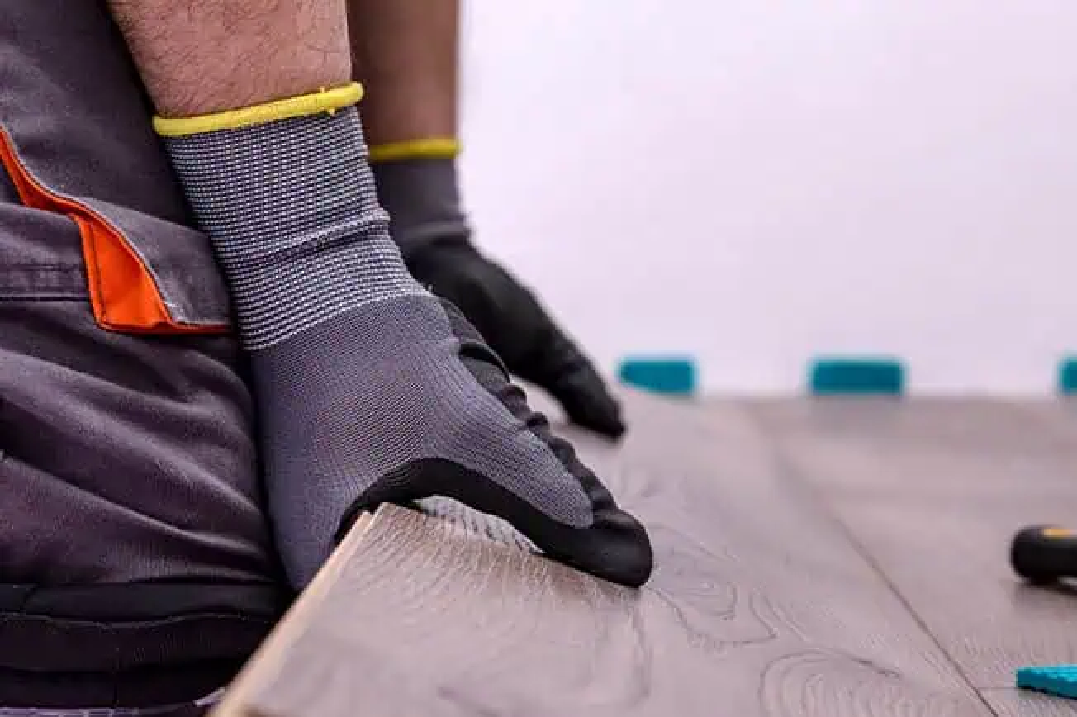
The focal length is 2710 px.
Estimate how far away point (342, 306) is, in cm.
102.0
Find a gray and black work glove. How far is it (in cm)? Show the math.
Position in the image: (370, 354)
Edges: (197, 121), (618, 582)
Span in the image = √((618 - 197)² + (582 - 121)²) = 624 px
Real span ≈ 23.3 cm
Distance from the camera = focal length × real span / span in the image = 2710 × 23.3 / 624 = 101.2 cm
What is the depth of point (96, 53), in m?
1.003
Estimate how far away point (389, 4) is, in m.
1.361
